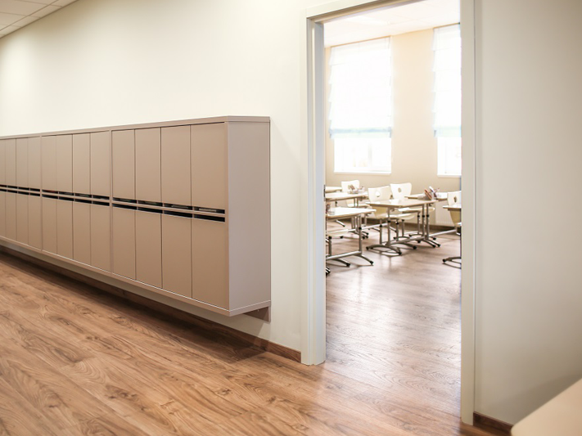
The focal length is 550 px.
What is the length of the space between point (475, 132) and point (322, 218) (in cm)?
123

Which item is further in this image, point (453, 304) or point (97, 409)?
point (453, 304)

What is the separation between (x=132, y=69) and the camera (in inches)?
199

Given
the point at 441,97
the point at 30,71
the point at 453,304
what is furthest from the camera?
the point at 441,97

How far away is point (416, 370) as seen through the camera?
136 inches

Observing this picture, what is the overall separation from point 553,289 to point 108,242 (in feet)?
12.0

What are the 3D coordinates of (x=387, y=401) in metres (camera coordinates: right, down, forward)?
(0.53, 1.01, 3.03)

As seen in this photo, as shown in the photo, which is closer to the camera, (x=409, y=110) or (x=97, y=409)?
(x=97, y=409)

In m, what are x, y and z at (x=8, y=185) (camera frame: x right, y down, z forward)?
(-3.54, -0.41, 6.76)

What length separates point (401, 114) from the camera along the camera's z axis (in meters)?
9.86

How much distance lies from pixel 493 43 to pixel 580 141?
61 cm

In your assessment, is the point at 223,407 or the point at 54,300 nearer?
the point at 223,407

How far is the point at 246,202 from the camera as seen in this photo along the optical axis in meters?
3.64

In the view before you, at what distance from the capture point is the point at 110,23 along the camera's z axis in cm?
532

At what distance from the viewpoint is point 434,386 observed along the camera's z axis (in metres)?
3.22

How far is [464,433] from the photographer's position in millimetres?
2674

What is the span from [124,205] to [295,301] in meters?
1.85

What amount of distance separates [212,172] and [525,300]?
2.06 m

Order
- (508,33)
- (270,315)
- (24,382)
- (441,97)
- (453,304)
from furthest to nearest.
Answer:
(441,97) > (453,304) > (270,315) > (24,382) > (508,33)

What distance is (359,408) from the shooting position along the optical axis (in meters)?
2.94

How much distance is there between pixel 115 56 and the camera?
5.28 metres

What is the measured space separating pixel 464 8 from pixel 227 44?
1915mm

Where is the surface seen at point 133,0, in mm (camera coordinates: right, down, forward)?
(-1436, -1990, 4954)
